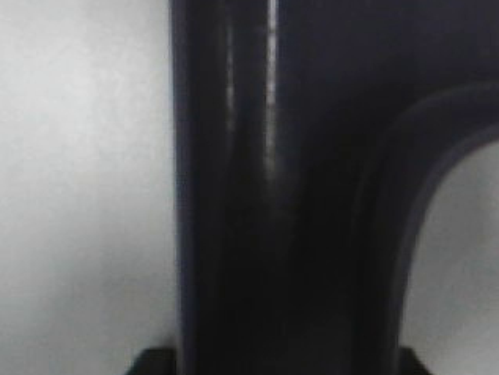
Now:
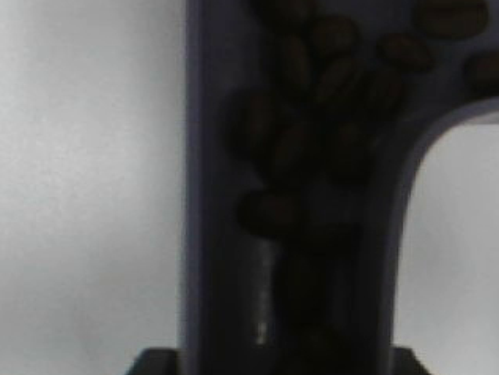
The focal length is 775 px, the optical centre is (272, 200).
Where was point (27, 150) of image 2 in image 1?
[74, 33]
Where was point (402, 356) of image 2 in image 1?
on the gripper
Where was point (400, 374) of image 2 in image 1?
on the gripper
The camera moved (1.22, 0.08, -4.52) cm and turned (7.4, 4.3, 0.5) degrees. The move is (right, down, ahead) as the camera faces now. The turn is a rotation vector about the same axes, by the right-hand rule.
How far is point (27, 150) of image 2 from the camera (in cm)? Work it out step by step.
Same point in image 1: (74, 33)
Lens distortion: small
With the camera's turn undone = (74, 33) rotated by (-7.4, -4.3, -0.5) degrees = (14, 135)
Parallax in y = 135 − 150 = -15 px
Pixels from centre = 135 − 200 = -65 px
Depth = (focal length × move down − pixels from centre × move ahead) / parallax = (775 × 0.08 − (-65) × (-4.52)) / (-15) = (62 − 293.8) / (-15) = -231.8 / (-15) = 15.5 cm
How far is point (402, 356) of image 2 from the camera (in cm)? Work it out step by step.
Same point in image 1: it moves with the camera, so can't triangulate
Estimated depth ≈ 11.3 cm
